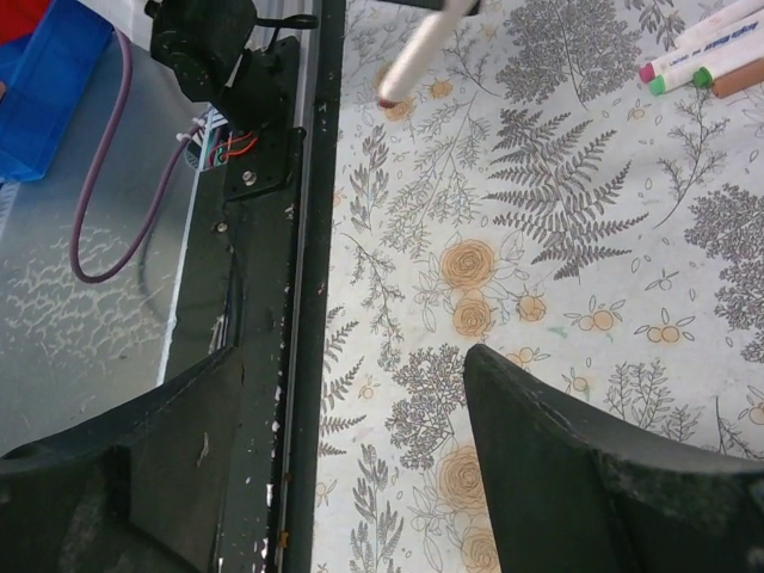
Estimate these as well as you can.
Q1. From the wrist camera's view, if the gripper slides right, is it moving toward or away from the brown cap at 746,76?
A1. toward

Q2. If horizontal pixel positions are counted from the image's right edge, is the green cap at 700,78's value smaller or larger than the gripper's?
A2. smaller

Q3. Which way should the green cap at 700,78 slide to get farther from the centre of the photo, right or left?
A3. right

